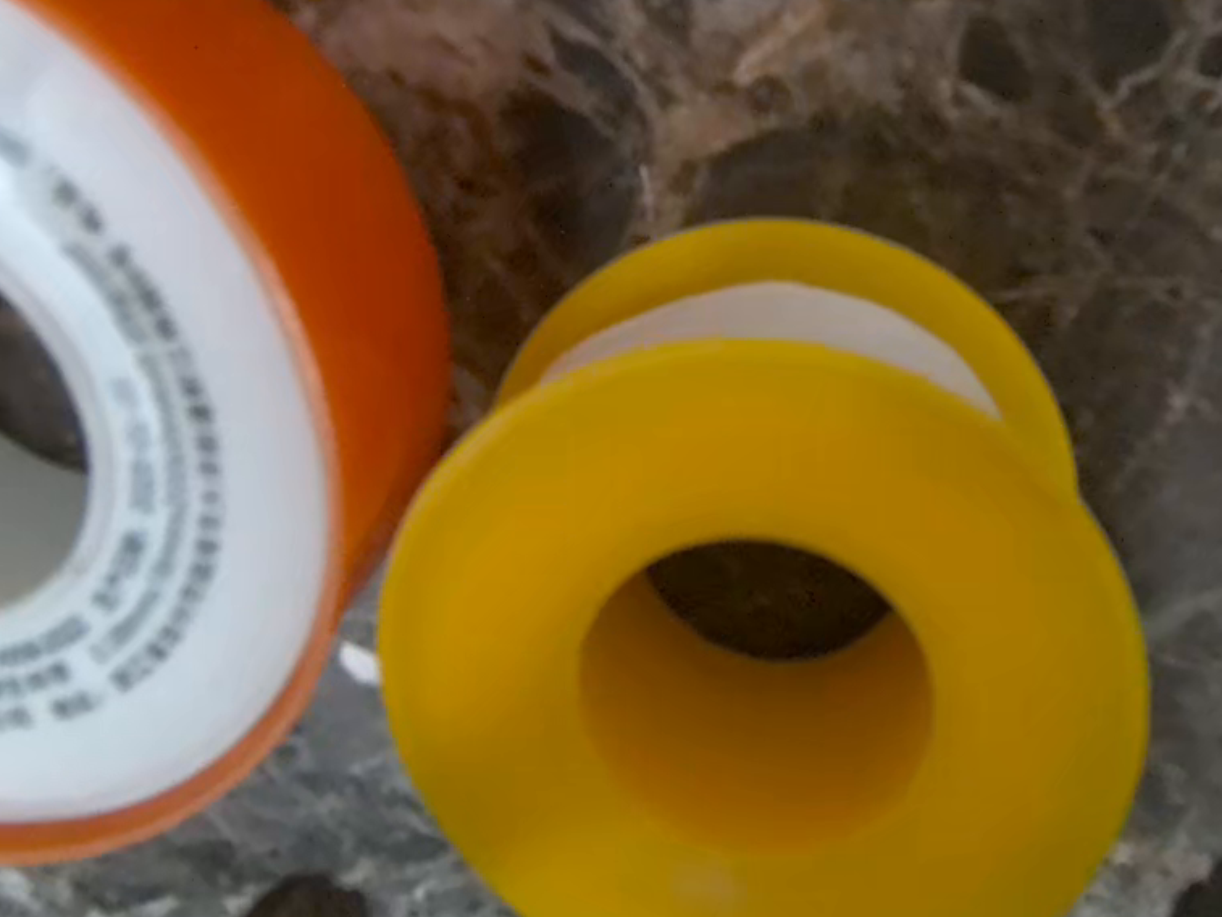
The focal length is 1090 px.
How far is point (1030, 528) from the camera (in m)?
0.075
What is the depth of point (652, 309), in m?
0.095
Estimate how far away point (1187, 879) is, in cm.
11.7
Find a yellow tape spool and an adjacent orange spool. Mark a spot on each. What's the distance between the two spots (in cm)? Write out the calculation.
Yellow tape spool: at (757, 872), depth ≈ 8.8 cm
Adjacent orange spool: at (197, 349), depth ≈ 7.7 cm
Difference across the image ≈ 5.6 cm
Depth difference = 8.8 - 7.7 = 1.1 cm
Straight-line distance = √(difference across the image² + depth difference²) = √(5.6² + 1.1²) = 5.7 cm
